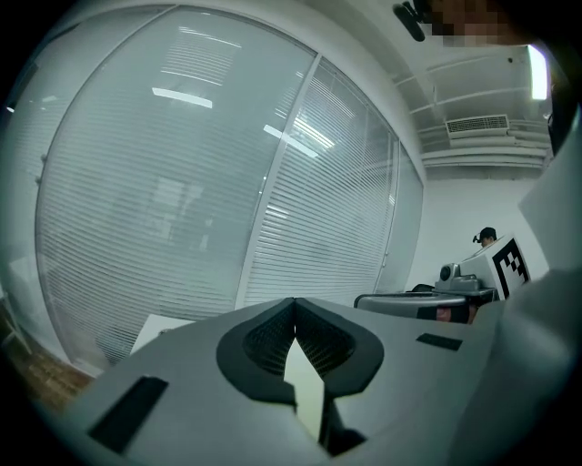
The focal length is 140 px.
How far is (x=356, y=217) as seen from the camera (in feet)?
2.551

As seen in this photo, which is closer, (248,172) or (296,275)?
(248,172)

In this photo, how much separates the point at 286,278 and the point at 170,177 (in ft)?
1.957

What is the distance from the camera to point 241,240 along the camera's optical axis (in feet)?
1.587

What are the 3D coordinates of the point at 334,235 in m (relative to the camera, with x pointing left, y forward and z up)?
(-0.223, 0.707, -0.016)

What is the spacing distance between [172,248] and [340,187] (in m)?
0.786

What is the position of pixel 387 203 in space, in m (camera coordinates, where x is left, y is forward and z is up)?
(-0.770, 0.963, 0.233)

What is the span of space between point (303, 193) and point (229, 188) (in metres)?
0.305

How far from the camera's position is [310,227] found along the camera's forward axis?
0.630 m

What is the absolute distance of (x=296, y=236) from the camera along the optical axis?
0.600 meters

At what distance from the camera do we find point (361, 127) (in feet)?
2.426

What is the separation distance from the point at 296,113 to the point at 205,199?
1.775 ft

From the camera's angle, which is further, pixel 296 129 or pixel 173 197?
pixel 296 129

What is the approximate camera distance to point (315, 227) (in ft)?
2.105

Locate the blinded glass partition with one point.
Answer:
(181, 181)

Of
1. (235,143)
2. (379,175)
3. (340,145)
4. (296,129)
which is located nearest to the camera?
(235,143)

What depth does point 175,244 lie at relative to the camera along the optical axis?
37.4 cm

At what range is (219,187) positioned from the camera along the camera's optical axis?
1.390 feet
